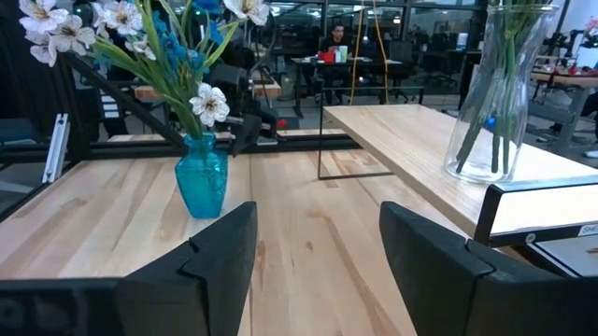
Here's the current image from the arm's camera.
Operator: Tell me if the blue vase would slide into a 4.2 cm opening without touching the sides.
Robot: no
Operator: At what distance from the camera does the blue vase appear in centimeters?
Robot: 43.8
